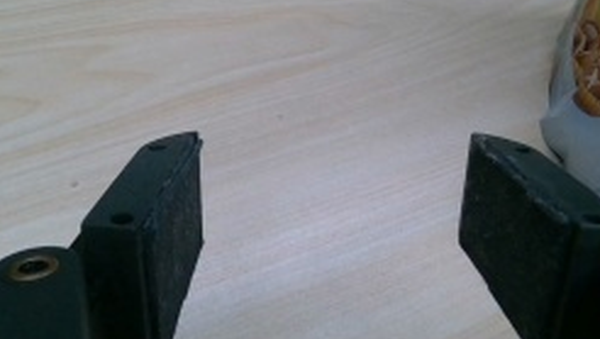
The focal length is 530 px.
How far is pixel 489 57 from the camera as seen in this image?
0.775 ft

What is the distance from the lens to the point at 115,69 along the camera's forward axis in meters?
0.203

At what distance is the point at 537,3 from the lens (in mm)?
268

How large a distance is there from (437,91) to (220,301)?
12.5 centimetres

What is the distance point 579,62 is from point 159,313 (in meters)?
0.183

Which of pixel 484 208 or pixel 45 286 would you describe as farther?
pixel 484 208

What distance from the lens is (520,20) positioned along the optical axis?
25.6 cm

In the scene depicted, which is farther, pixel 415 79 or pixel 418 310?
pixel 415 79

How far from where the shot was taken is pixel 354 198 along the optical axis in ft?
0.588

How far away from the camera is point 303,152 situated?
0.189 metres

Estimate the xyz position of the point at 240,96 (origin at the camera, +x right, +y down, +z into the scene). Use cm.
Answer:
(-2.3, -2.8, 20.2)

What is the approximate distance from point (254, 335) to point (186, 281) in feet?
0.192

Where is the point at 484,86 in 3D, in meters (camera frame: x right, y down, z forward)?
(0.078, -0.035, 0.223)

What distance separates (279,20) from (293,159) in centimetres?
7.8

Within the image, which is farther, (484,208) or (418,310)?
(418,310)

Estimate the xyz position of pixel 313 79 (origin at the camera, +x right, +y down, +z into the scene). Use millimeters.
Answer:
(5, -36, 213)

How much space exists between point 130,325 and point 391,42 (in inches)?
7.38

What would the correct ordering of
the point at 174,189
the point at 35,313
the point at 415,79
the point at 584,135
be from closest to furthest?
1. the point at 35,313
2. the point at 174,189
3. the point at 584,135
4. the point at 415,79

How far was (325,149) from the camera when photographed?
0.626 ft

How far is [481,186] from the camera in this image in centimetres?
10.1

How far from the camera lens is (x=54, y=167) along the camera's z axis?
0.173 meters

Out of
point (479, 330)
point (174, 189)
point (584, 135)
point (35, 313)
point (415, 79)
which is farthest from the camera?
point (415, 79)

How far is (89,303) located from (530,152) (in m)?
0.080
